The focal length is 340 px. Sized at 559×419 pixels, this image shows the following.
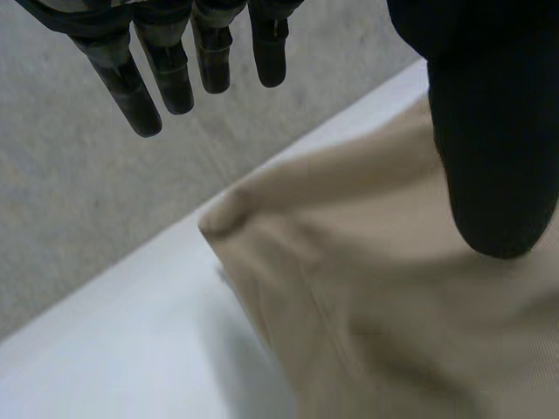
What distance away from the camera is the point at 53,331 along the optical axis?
48.2 cm

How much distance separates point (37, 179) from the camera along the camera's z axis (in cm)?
51.6

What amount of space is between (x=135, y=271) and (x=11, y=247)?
0.19m

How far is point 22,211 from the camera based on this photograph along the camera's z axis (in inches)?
20.19

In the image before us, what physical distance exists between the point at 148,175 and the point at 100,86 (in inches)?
6.10

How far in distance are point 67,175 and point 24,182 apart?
57 millimetres

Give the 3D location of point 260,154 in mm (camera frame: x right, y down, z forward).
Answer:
(-38, -113, 664)

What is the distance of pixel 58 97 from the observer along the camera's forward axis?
51.6 cm

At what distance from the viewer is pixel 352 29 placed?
2.353 ft

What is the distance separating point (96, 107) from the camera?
0.54m

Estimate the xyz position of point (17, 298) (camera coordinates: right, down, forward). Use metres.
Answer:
(-0.404, 0.134, 0.523)

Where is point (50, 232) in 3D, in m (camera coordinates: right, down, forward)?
(-0.359, 0.032, 0.531)

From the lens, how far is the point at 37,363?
1.423ft

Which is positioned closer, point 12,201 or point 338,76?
point 12,201

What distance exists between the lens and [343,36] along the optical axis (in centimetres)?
71.2

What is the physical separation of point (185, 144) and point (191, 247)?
19.8 cm

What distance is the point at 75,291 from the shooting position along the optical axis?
55.4cm

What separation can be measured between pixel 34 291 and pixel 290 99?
1.812 ft

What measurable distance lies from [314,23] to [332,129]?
217mm
